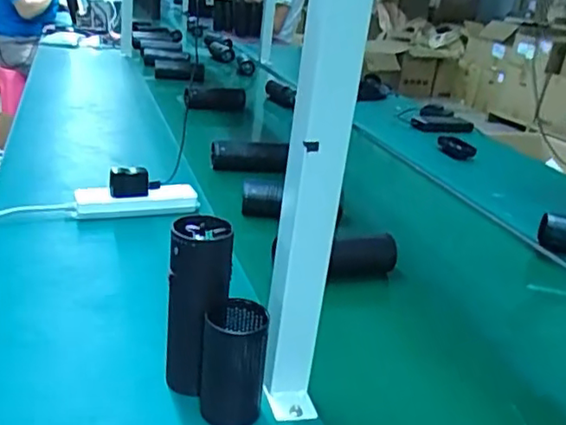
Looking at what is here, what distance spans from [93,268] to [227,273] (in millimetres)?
311

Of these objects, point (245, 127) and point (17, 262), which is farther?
point (245, 127)

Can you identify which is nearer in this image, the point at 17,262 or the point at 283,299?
the point at 283,299

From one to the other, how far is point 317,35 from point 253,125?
124.5 cm

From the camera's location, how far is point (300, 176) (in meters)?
0.510

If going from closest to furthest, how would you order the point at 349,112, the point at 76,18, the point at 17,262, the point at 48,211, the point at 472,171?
the point at 349,112 → the point at 17,262 → the point at 48,211 → the point at 472,171 → the point at 76,18

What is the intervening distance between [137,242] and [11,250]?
0.165 metres

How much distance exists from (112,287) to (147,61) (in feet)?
5.351

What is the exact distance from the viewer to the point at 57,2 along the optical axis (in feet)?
8.614

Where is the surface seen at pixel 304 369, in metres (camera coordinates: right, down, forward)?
(0.019, 0.146, 0.582)

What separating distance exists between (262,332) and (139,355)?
0.172 m

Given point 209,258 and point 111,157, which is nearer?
point 209,258

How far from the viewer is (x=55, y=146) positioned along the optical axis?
3.849 feet

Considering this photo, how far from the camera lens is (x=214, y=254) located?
1.689 ft

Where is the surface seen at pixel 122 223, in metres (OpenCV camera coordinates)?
(-0.237, 0.016, 0.900)

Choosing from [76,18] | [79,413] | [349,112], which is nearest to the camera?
[349,112]

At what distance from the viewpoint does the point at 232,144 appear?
1.196 meters

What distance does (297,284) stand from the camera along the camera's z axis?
0.557 metres

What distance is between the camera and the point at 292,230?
0.536 m

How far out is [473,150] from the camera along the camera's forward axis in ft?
4.723

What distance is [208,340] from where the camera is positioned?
505 millimetres

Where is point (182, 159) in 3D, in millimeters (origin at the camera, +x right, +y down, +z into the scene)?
(-183, -96, 1118)

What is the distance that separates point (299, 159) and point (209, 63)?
198.3 cm
